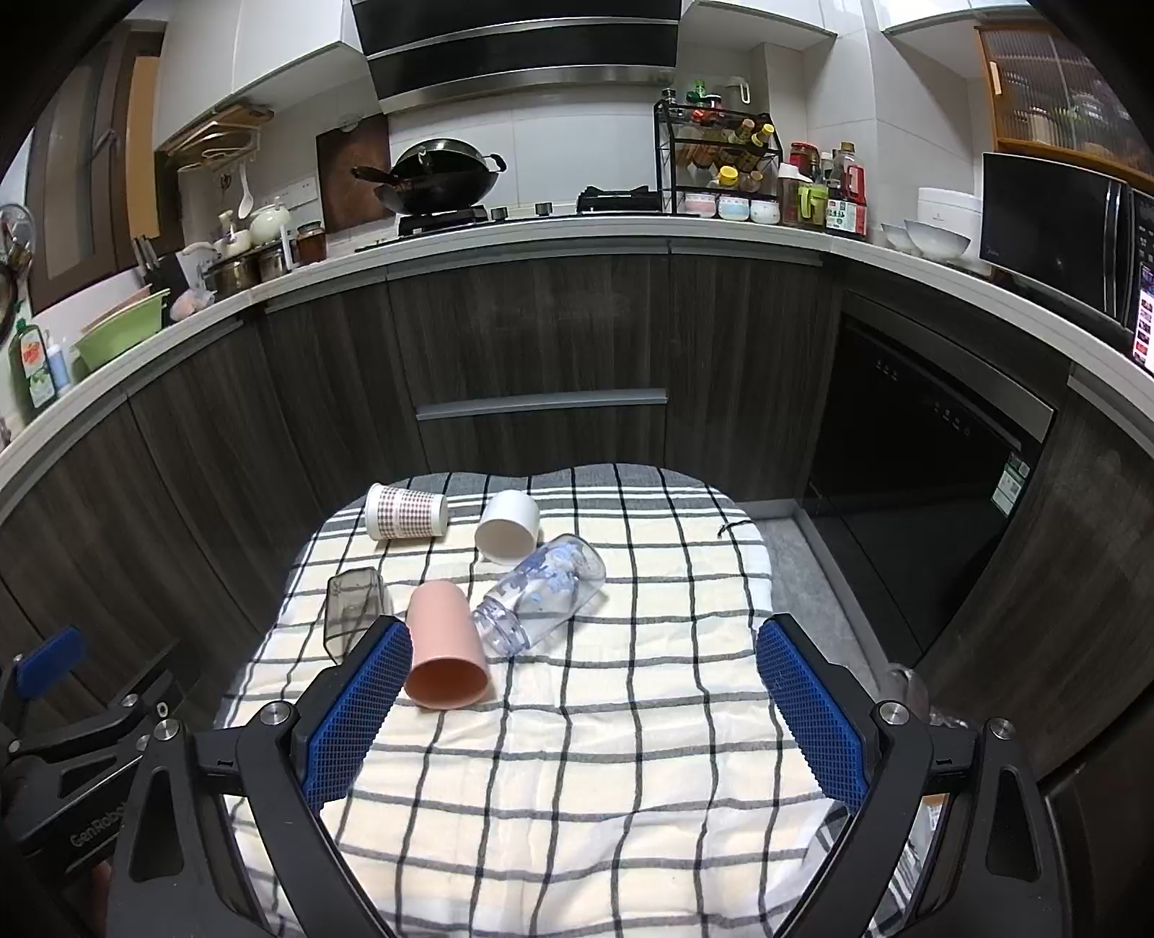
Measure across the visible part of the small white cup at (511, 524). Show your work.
Real span ~ 8.5 cm
Edge pixels: (495, 562), (525, 493)
Span in the image = sqrt((525 - 495)**2 + (562 - 493)**2) = 75 px
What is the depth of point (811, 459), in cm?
107.0
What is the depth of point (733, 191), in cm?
96.3
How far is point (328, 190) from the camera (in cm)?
105.1
